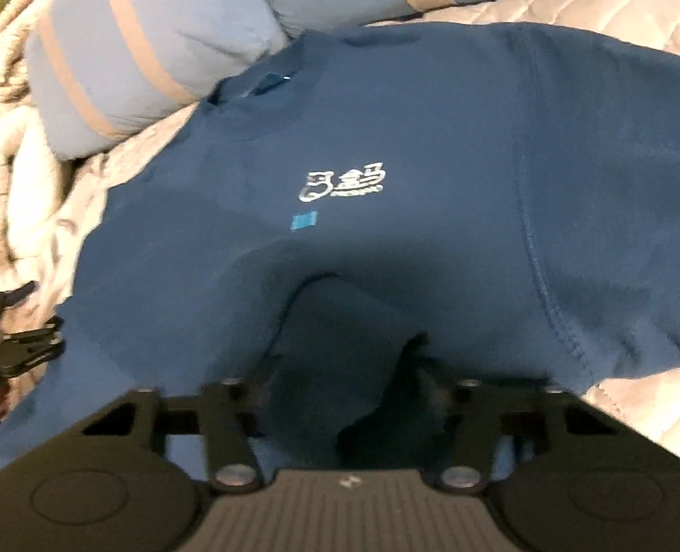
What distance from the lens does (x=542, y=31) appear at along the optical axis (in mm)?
197

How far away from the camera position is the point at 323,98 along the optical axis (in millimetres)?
300

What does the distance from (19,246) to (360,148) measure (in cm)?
71.8

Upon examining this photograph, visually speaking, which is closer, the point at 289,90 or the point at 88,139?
the point at 289,90

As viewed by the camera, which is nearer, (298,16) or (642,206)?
(642,206)

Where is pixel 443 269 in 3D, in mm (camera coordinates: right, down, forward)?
(49, -3, 177)

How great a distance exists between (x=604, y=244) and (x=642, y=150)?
0.201ft

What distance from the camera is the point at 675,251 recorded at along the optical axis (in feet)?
0.387

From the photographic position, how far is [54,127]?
1.879ft

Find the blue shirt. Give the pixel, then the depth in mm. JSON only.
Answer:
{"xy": [453, 172], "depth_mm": 205}

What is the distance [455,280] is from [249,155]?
0.748ft

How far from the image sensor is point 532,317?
5.61 inches

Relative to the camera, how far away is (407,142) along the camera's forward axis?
0.235 m

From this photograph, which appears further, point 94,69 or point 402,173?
point 94,69

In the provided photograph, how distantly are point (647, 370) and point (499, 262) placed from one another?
0.083m

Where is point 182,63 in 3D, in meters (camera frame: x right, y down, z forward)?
(-0.211, -0.283, 0.427)

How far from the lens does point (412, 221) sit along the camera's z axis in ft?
0.666

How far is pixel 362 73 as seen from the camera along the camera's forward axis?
284 millimetres
